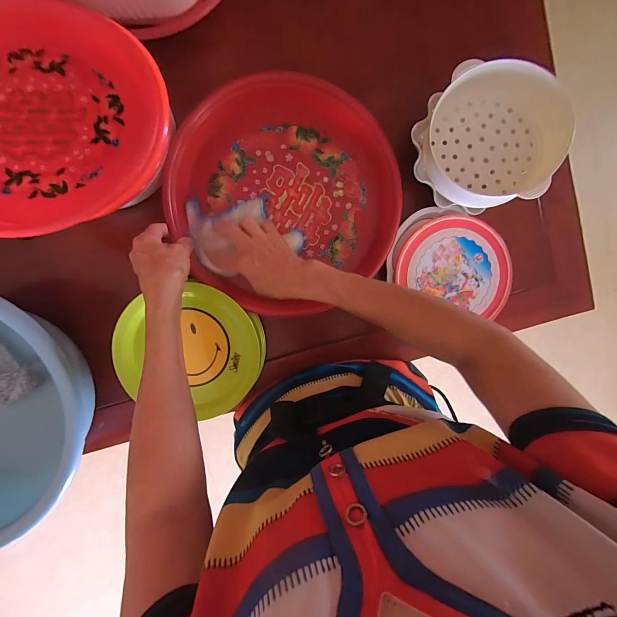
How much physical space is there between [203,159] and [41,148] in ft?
0.57

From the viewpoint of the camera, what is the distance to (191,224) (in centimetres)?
41.7

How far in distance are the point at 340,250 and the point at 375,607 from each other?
14.97 inches

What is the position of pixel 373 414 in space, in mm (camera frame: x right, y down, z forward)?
(69, 112, 312)

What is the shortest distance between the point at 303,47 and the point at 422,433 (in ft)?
1.89

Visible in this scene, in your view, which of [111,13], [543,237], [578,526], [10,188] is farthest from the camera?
[543,237]

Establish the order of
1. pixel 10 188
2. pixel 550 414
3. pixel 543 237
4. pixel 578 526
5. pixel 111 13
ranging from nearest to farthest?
1. pixel 578 526
2. pixel 550 414
3. pixel 10 188
4. pixel 111 13
5. pixel 543 237

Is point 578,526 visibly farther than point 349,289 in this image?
No

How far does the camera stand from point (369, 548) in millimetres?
180

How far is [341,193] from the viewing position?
43.9cm

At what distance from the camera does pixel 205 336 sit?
423 mm

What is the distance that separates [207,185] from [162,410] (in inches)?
12.14

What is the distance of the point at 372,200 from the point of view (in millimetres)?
438

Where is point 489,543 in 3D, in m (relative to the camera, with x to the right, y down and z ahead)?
(0.102, 0.132, 0.163)

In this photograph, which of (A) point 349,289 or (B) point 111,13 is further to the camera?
(B) point 111,13

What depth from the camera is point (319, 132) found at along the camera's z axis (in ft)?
1.41

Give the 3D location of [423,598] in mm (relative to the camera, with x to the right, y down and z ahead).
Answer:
(60, 151, 152)

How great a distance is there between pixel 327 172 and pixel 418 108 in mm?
172

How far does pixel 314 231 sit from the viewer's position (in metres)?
0.44

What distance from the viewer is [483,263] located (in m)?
0.43

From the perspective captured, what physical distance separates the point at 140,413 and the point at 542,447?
1.137ft

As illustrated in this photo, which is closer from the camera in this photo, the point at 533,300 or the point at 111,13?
the point at 111,13

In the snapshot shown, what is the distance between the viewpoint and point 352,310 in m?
0.34
